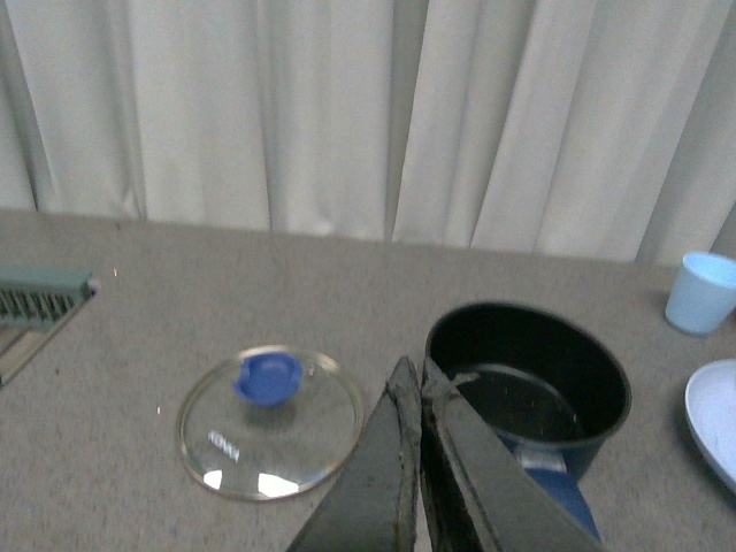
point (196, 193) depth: 0.713 meters.
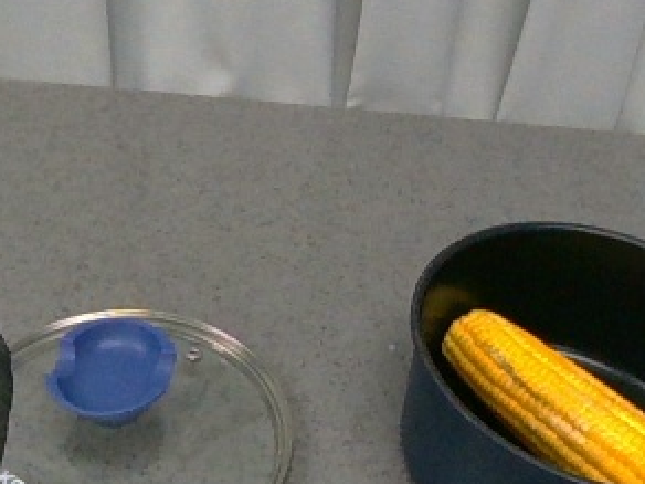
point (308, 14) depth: 0.682 meters.
